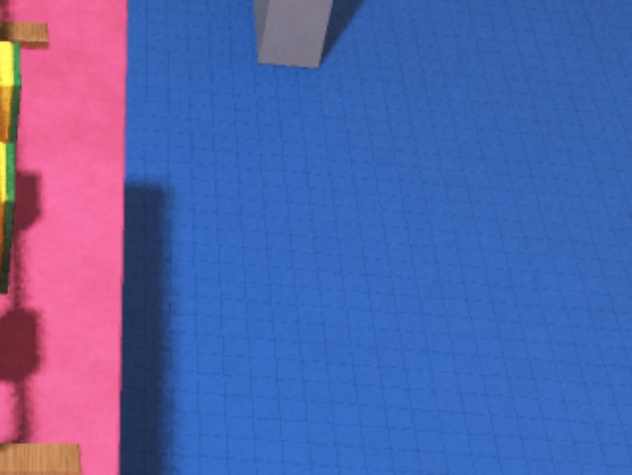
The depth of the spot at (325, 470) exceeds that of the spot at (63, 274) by 0.9 metres.
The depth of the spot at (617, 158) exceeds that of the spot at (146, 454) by 0.6 metres.
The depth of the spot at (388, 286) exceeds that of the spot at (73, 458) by 1.3 metres.
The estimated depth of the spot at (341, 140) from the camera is 2.8 metres.
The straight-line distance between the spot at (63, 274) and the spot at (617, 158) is 1.6 metres.
